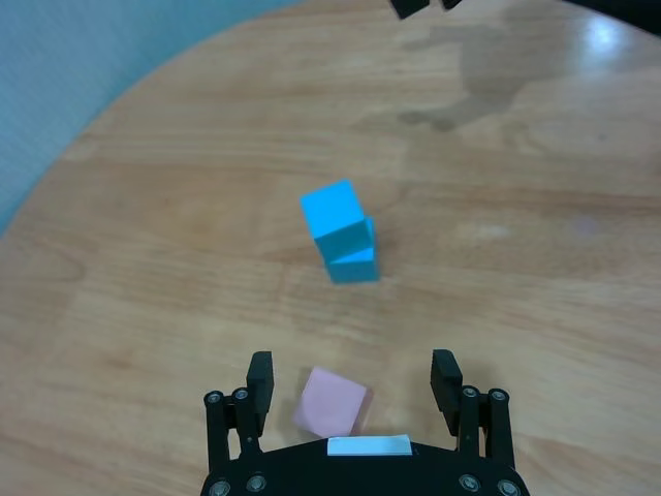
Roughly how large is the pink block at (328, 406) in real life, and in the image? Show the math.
Actual span: about 3.0 cm
Edge pixels: (317, 434), (342, 377)
Apparent span = sqrt((342 - 317)^2 + (434 - 377)^2) = 62 px
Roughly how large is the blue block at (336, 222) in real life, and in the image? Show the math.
Actual span: about 4.0 cm
Edge pixels: (323, 188), (349, 253)
Apparent span = sqrt((349 - 323)^2 + (253 - 188)^2) = 70 px
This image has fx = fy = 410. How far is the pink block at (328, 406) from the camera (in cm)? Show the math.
Depth = focal length * actual span / apparent span = 410 * 3.0 / 62 = 19.8 cm
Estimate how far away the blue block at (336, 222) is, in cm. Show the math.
Depth = focal length * actual span / apparent span = 410 * 4.0 / 70 = 23.4 cm
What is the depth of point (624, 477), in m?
0.188
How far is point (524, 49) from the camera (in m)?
0.323
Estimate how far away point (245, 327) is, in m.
0.269
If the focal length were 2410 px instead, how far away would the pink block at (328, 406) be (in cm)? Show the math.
Depth = focal length * actual span / apparent span = 2410 * 3.0 / 62 = 116.6 cm
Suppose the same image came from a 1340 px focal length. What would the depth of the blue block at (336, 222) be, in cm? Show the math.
Depth = focal length * actual span / apparent span = 1340 * 4.0 / 70 = 76.6 cm
